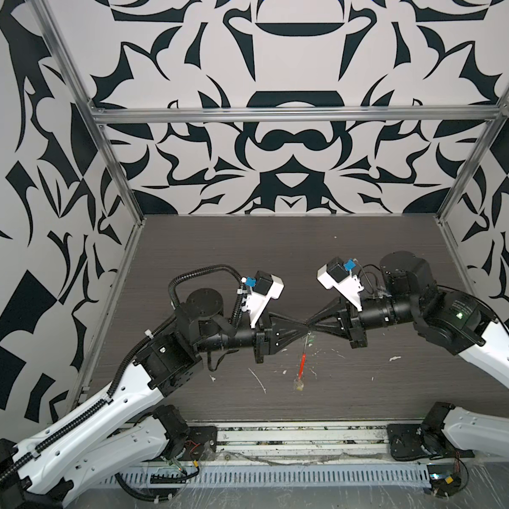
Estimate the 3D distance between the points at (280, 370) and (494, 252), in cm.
74.6
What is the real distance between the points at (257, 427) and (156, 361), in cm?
41.0
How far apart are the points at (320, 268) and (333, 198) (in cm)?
71.7
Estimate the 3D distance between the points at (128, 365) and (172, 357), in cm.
6.4
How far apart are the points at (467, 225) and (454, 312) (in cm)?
78.8
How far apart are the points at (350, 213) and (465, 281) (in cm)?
46.4
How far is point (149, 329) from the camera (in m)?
0.54
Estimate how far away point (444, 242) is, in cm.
118.2
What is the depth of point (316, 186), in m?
1.18
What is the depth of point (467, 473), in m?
0.71
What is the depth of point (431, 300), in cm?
50.1
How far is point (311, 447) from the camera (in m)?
0.75
